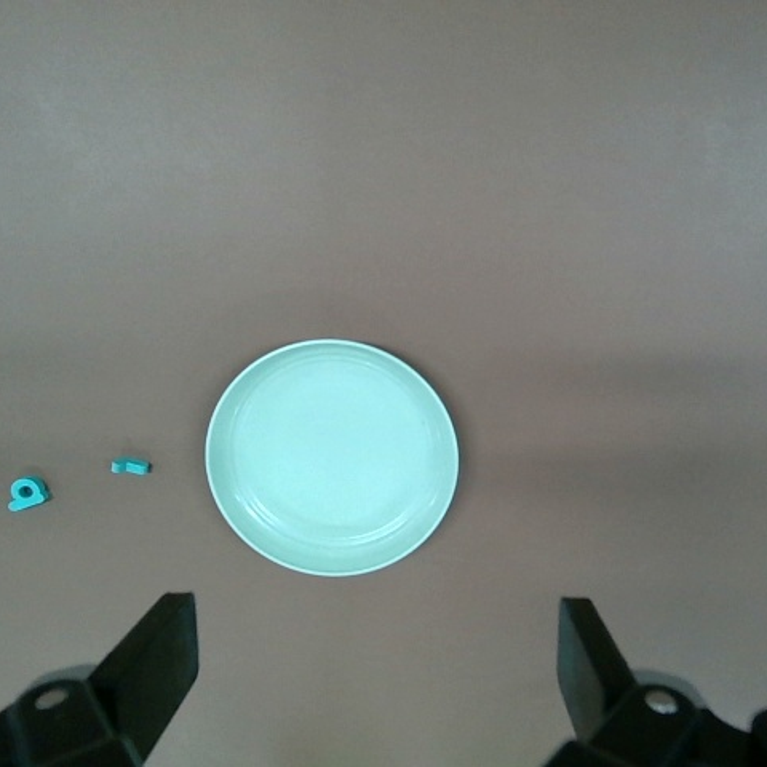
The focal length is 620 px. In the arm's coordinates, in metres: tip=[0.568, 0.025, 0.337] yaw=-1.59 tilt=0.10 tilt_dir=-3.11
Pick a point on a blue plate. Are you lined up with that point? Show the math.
Blue plate: pixel (333, 451)
Where the gripper would land: (403, 375)
Error right in the picture ≈ -0.059 m
Error up in the picture ≈ -0.066 m
Picture right, in the arm's axes = (cos(yaw), sin(yaw)) = (cos(-1.59), sin(-1.59)) = (-0.019, -1.000)
Picture up, in the arm's axes = (-sin(yaw), cos(yaw)) = (1.000, -0.019)
Move = error right × picture right + error up × picture up = -0.059 × (-0.019, -1.000) + (-0.066) × (1.000, -0.019) = (-0.065, 0.060) m
Target = tip + move = (0.568, 0.025) + (-0.065, 0.060) = (0.503, 0.085) m
Distance to move = √((-0.065)² + 0.060²) = 0.088 m
Lined up (within 0.02 m)? 0.088 ≥ 0.02, so no
